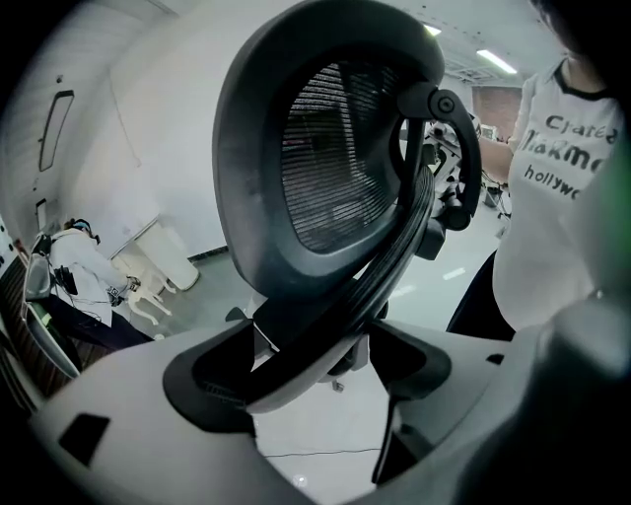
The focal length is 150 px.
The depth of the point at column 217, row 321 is 95.9 cm.
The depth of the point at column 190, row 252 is 151.1 cm.
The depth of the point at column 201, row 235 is 138.2 cm.
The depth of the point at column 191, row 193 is 108.5 cm.
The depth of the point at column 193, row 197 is 111.2 cm.
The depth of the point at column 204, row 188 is 108.5 cm.
